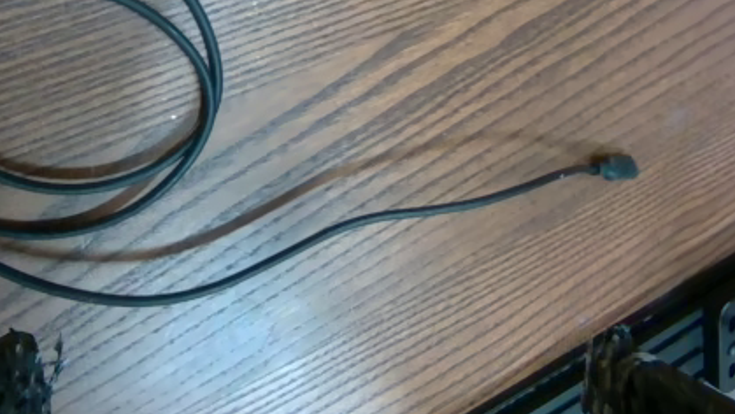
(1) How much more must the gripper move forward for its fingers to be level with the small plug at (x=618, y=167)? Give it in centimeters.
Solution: Looks like 18 cm.
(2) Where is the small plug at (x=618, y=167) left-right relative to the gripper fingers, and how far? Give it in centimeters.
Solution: About 14 cm to the right.
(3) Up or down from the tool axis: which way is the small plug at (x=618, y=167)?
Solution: Move down.
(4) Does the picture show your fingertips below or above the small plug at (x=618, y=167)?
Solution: In the picture, the fingertips are below the small plug at (x=618, y=167).
